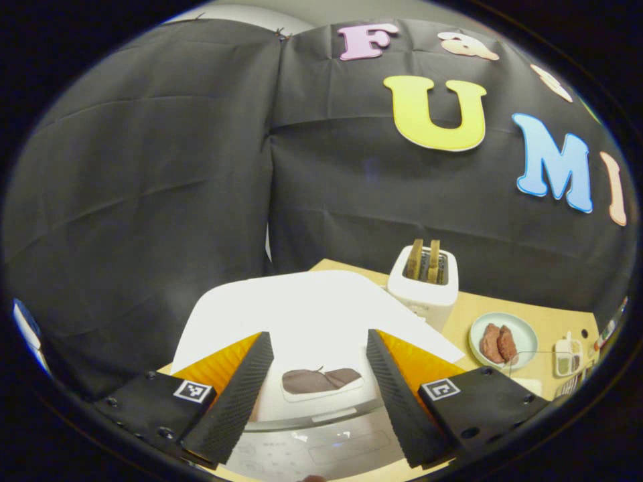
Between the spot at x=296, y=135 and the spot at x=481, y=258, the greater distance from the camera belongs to the spot at x=296, y=135.
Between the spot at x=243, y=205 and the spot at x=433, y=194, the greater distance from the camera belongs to the spot at x=243, y=205.
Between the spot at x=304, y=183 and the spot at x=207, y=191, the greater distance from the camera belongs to the spot at x=304, y=183.
